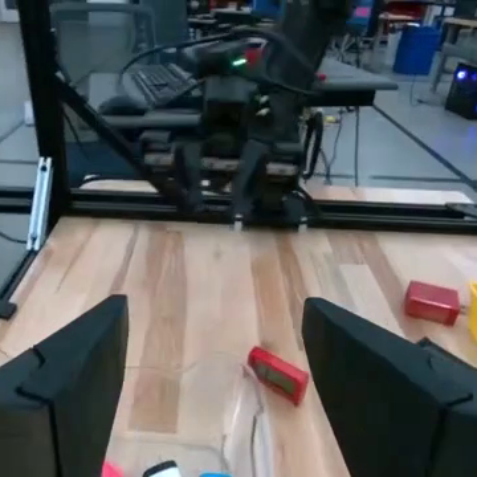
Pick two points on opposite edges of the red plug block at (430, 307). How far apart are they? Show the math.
Real span ~ 4.6 cm
Edge pixels: (428, 320), (436, 286)
Span in pixels = sqrt((436 - 428)**2 + (320 - 286)**2) = 35 px
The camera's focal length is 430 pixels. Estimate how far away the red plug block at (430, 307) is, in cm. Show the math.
Depth = focal length * real span / span in pixels = 430 * 4.6 / 35 = 56.5 cm
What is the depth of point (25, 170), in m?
3.039
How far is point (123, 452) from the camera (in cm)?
38.5
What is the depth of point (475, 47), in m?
4.905
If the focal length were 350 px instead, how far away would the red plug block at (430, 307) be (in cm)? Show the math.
Depth = focal length * real span / span in pixels = 350 * 4.6 / 35 = 46.0 cm
